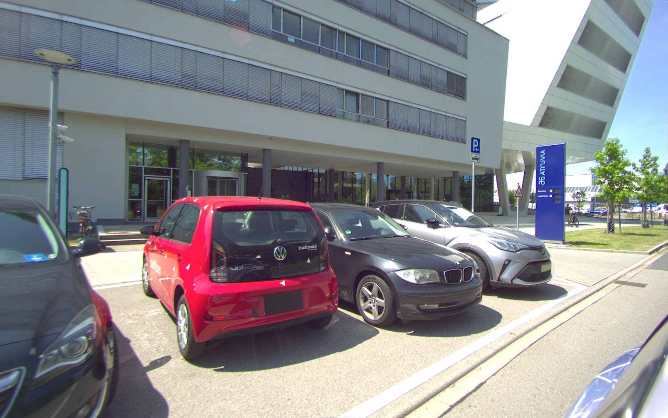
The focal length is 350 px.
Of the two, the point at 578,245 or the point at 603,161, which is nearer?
the point at 578,245

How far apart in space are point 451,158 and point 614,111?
3128cm

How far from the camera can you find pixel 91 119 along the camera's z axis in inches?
560

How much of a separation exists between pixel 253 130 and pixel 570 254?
13858 mm

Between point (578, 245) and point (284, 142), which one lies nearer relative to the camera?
point (578, 245)

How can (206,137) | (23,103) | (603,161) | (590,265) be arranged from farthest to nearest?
(603,161) → (206,137) → (23,103) → (590,265)

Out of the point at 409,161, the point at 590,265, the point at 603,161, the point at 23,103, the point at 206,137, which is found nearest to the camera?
the point at 590,265

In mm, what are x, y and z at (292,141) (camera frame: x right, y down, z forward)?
(-2060, -3361, 19134)

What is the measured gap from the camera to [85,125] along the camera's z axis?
555 inches

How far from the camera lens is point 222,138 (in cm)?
1696

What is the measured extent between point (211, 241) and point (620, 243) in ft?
52.6

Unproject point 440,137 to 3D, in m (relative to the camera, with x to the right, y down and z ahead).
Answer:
(8.11, -4.77, 25.28)

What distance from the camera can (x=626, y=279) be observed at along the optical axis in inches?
299

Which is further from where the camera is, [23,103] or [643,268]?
[23,103]

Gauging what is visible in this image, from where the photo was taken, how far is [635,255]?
11.0 m

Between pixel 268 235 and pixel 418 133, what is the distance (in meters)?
22.2

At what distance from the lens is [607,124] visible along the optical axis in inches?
1670

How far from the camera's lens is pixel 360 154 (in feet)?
71.8

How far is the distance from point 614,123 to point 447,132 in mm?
32056

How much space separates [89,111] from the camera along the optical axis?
13.6 meters

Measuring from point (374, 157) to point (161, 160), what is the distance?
1254cm

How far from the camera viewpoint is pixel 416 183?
5552 cm

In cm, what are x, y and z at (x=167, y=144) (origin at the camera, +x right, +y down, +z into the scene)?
(-815, -295, 1735)
